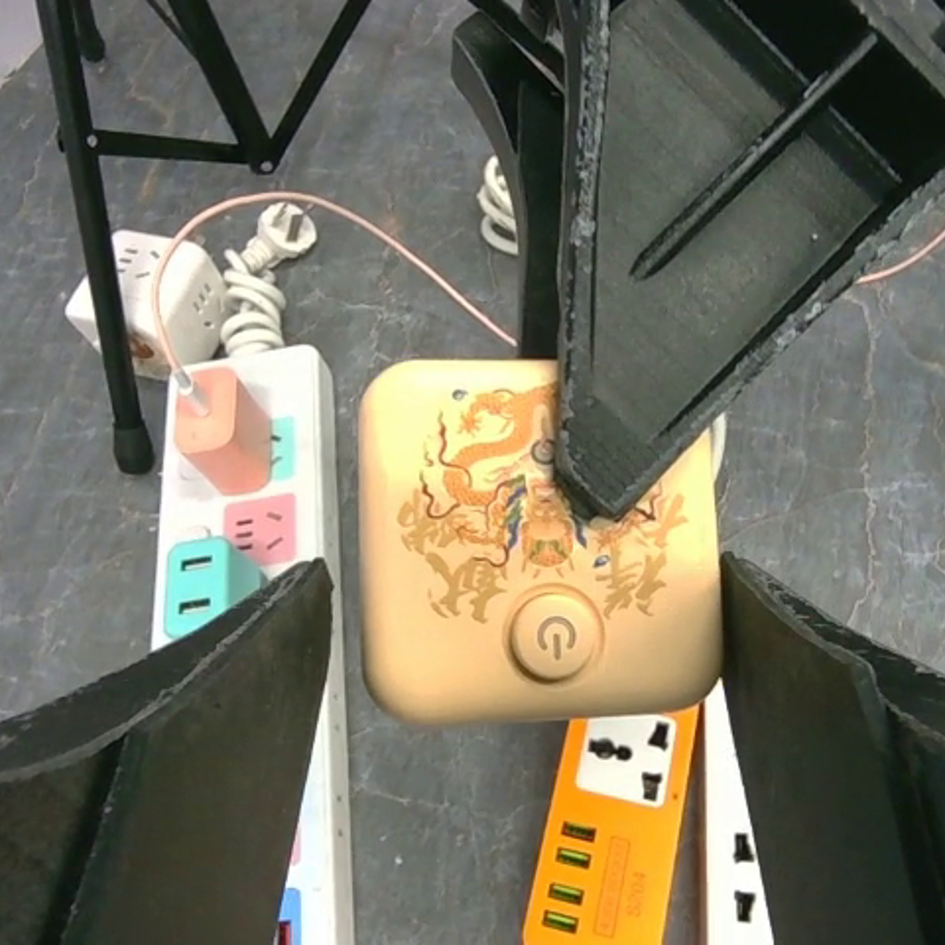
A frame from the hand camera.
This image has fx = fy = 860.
Input: After swapping the orange power strip at (599, 896) with the plug at (223, 424), is the plug at (223, 424) on the left or right side of the orange power strip at (599, 896), as seen by the camera?
Output: Right.
Input: If the orange power strip at (599, 896) were in the middle of the frame, which direction, right or left, would the camera turn to put the plug at (223, 424) there instead?
Output: Left.
